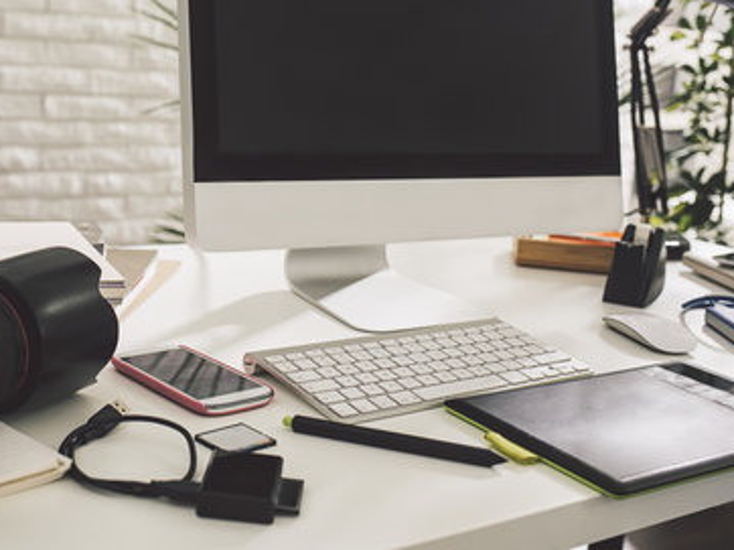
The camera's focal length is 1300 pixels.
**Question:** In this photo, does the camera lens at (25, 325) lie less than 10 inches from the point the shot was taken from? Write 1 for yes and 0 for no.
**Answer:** 0

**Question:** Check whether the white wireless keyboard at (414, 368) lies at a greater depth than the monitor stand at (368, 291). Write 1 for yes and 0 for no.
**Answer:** 0

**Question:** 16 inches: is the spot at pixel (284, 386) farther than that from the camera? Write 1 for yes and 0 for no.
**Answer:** 1

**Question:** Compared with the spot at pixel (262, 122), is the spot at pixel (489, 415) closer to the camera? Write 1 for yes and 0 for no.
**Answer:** 1

